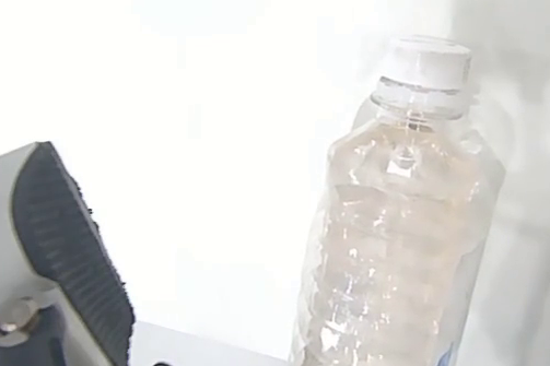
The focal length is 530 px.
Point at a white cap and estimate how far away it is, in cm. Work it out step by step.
Location: (422, 61)
Opposite edges: (386, 56), (468, 70)
Size in pixels = √((468 - 386)² + (70 - 56)²) = 83 px
True size ≈ 2.6 cm
Distance = focal length × true size / size in pixels = 530 × 2.6 / 83 = 16.6 cm
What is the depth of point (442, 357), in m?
0.193
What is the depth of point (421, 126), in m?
0.166
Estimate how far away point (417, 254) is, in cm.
17.2
